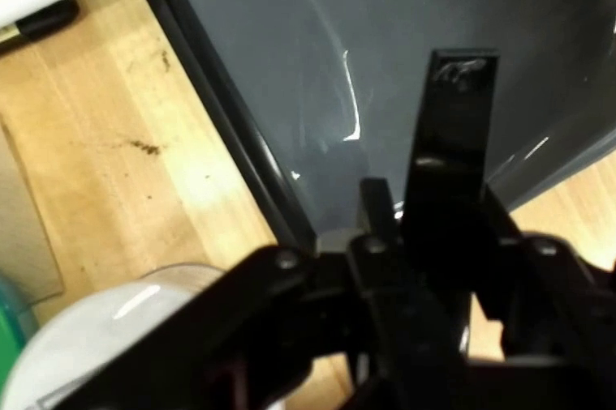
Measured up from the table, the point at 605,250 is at 0 in.
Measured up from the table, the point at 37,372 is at 4 in.
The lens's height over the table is 10 in.
